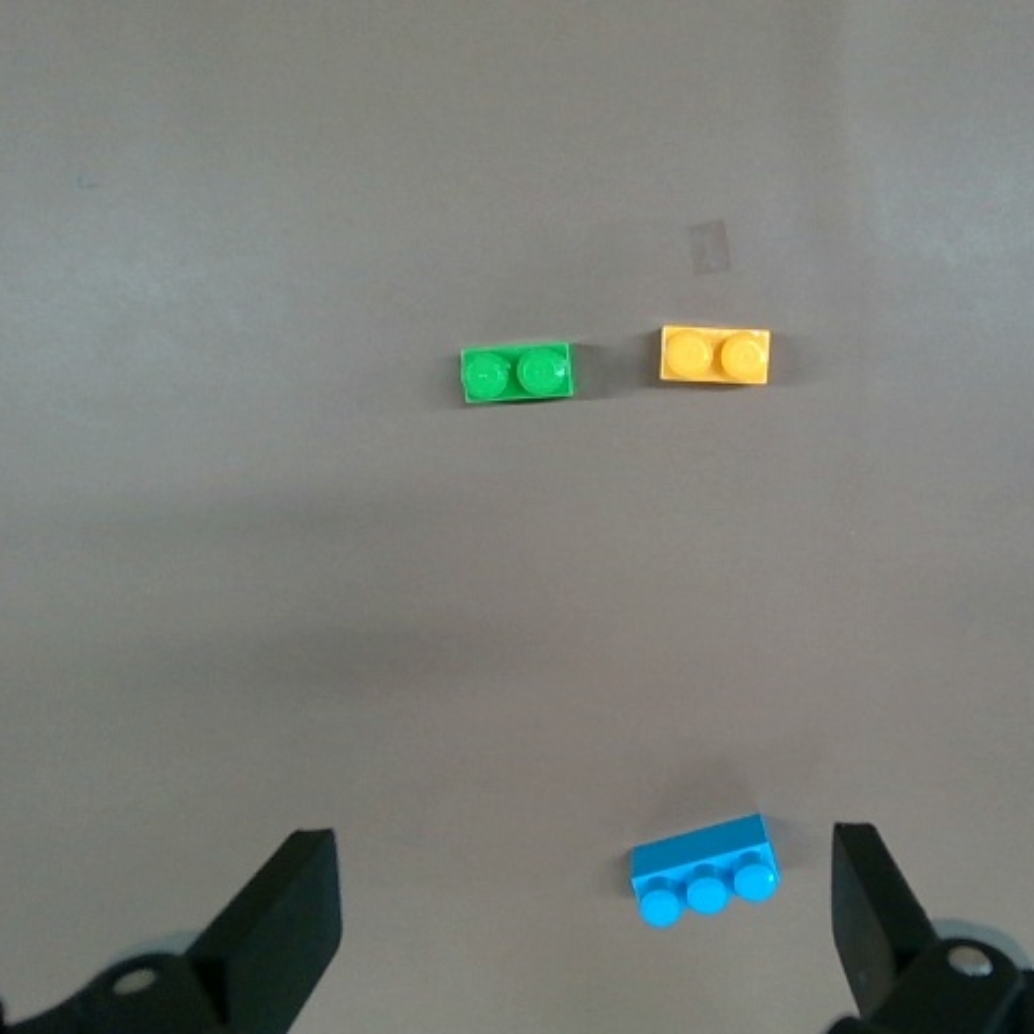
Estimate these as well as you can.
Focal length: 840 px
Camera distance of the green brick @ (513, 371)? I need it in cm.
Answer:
About 47.4 centimetres.
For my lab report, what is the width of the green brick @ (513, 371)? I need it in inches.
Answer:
About 1.2 inches.
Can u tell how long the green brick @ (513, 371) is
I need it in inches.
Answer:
About 2.5 inches.
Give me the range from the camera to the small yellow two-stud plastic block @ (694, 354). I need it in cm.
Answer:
About 47.4 centimetres.
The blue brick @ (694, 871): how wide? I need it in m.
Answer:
About 0.053 metres.
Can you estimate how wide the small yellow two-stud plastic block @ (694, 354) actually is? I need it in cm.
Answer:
About 3.1 centimetres.
